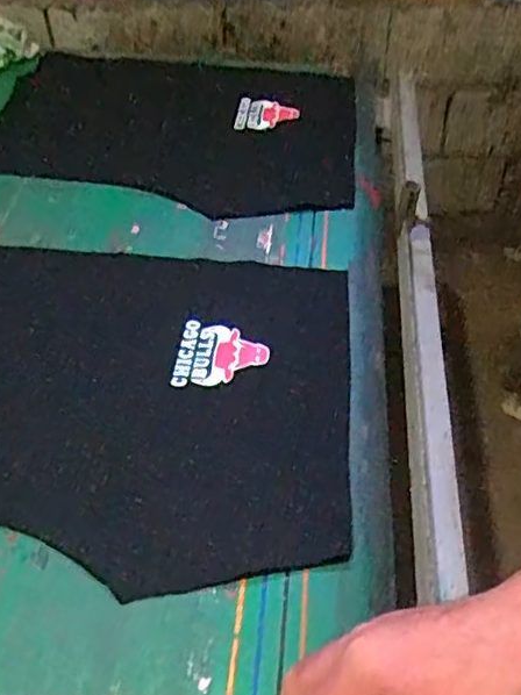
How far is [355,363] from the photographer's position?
2.212 feet

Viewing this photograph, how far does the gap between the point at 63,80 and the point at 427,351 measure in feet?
2.325

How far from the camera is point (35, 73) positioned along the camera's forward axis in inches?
40.96

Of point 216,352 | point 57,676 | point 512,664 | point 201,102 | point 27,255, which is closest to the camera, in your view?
point 512,664

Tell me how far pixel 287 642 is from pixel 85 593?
150mm

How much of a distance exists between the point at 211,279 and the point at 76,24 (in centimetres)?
120.6

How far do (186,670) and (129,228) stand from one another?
0.479 m

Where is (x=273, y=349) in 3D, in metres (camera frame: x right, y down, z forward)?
(0.014, 0.002, 0.662)

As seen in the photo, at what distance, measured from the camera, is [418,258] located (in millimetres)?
774

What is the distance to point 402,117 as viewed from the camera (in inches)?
37.68

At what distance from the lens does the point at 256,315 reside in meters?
0.686

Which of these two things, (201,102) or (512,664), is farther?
(201,102)

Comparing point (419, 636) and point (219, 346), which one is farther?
point (219, 346)

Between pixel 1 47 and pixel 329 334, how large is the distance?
0.690 meters

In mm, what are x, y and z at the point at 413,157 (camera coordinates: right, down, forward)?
(224, -277, 979)

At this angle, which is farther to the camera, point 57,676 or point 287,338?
point 287,338

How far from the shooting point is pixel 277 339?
669 millimetres

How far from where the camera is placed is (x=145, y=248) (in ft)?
2.515

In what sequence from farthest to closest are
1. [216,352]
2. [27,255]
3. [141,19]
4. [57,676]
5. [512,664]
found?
[141,19], [27,255], [216,352], [57,676], [512,664]

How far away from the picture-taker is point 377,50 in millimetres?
1848

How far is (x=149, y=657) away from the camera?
0.484m

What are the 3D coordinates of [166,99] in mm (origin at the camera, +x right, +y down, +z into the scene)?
(-138, -373, 1045)

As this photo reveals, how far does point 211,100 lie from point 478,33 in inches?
41.70
